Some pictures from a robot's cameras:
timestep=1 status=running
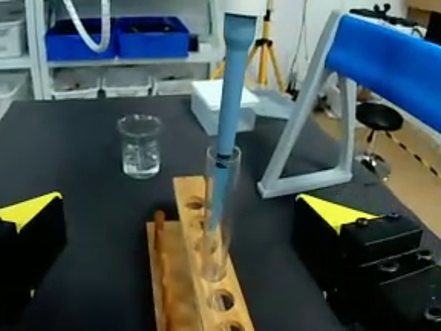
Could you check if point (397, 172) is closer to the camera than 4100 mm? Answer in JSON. {"estimate": true}
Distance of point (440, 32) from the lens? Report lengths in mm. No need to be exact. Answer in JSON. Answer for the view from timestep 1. {"estimate_mm": 1651}
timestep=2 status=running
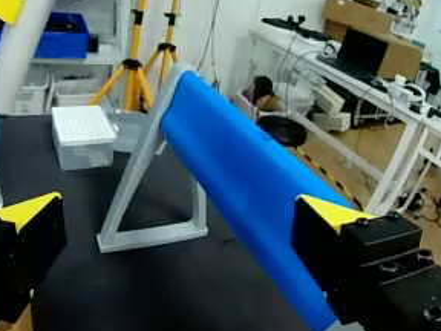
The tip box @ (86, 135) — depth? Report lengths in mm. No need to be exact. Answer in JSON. {"estimate_mm": 531}
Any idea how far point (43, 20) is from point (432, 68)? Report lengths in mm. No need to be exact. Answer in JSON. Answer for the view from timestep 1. {"estimate_mm": 1876}
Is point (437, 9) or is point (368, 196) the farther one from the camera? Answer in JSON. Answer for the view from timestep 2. {"estimate": "point (437, 9)"}
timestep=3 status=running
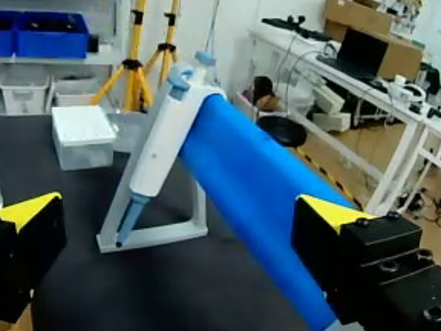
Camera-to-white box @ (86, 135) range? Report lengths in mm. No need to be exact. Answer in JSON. {"estimate_mm": 532}
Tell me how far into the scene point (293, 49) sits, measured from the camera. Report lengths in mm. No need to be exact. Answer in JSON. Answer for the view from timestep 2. {"estimate_mm": 2044}
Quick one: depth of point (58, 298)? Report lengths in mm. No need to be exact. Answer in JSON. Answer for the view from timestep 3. {"estimate_mm": 343}
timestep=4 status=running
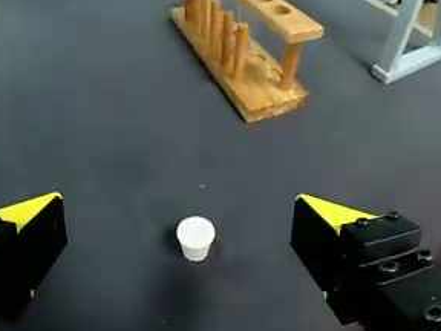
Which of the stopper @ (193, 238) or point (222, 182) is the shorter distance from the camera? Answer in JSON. {"estimate": "stopper @ (193, 238)"}
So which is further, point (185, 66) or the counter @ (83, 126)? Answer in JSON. {"estimate": "point (185, 66)"}
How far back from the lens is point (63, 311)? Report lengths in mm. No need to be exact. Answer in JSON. {"estimate_mm": 169}
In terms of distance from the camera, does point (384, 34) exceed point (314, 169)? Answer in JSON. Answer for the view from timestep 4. {"estimate": true}
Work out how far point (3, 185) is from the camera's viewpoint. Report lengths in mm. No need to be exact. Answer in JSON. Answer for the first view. {"estimate_mm": 424}
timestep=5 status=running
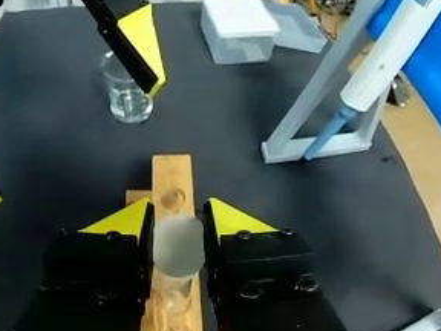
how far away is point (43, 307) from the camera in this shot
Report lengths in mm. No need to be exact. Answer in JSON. {"estimate_mm": 68}
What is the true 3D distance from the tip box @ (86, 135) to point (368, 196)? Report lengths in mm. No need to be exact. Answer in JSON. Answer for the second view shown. {"estimate_mm": 2054}
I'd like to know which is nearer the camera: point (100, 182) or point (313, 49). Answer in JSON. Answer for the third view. {"estimate": "point (100, 182)"}
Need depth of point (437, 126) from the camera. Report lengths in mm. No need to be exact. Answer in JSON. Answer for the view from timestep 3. {"estimate_mm": 1337}
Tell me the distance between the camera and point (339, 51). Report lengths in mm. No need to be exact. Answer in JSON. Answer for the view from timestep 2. {"estimate_mm": 2021}
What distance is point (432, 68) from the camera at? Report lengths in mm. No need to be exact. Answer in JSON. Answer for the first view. {"estimate_mm": 237}
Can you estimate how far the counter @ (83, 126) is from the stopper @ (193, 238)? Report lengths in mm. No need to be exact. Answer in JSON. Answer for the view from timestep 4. {"estimate_mm": 159}
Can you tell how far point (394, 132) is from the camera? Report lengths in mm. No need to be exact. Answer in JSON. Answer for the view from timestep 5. {"estimate_mm": 1568}
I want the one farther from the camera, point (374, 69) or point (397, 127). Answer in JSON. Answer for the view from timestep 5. {"estimate": "point (397, 127)"}
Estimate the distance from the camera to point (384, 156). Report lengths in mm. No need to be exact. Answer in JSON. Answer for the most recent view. {"estimate_mm": 438}
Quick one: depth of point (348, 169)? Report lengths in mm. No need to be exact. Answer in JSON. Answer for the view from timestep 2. {"estimate_mm": 2405}
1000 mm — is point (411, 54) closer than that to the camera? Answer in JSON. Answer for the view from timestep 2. {"estimate": false}
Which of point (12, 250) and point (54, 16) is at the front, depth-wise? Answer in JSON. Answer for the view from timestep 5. {"estimate": "point (12, 250)"}
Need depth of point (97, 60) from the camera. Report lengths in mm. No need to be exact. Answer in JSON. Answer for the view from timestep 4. {"estimate_mm": 348}
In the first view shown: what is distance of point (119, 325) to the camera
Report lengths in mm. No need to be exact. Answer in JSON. {"estimate_mm": 289}
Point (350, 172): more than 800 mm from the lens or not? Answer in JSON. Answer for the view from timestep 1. {"estimate": false}
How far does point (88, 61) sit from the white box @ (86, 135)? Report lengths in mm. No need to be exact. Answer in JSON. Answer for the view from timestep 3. {"estimate_mm": 1368}
